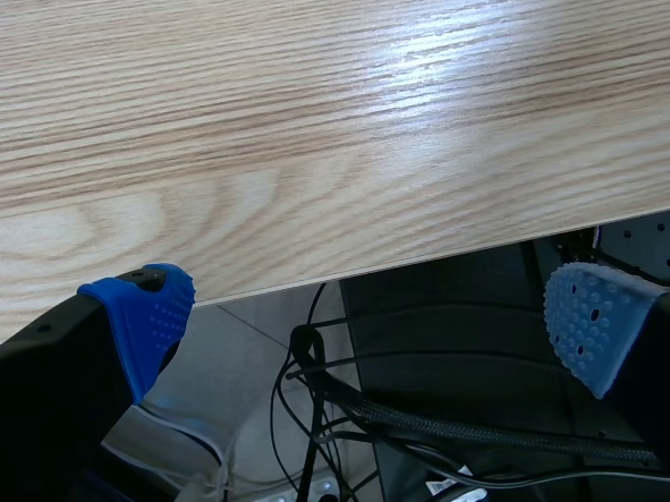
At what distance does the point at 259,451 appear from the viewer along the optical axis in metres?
0.825

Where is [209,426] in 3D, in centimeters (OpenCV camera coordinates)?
(-23.7, 33.1, 82.6)

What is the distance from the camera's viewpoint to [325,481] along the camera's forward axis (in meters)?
0.777

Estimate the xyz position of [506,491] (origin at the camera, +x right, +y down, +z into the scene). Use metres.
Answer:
(0.132, 0.185, 0.335)

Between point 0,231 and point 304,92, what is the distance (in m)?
0.095

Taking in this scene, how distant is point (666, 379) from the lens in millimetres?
71

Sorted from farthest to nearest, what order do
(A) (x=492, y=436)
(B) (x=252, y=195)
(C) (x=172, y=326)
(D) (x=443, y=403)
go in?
(D) (x=443, y=403), (A) (x=492, y=436), (B) (x=252, y=195), (C) (x=172, y=326)

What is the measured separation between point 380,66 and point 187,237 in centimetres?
7.6

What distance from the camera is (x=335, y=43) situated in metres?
0.135

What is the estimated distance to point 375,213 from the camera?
0.131 m

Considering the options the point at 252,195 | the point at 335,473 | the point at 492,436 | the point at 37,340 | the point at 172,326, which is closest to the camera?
the point at 37,340

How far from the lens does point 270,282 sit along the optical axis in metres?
0.127

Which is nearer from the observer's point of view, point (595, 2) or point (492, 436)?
point (595, 2)

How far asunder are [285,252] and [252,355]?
754 mm

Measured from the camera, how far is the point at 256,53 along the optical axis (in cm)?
13.4

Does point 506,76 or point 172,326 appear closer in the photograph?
point 172,326

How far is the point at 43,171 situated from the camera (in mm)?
127

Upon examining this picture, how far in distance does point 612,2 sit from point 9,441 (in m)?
0.188

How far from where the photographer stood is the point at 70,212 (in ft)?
0.413

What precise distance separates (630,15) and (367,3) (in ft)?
0.274

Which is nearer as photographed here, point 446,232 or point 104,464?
point 446,232

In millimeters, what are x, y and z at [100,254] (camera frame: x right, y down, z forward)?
(-66, 1, 125)

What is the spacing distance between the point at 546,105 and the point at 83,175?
13.9 centimetres
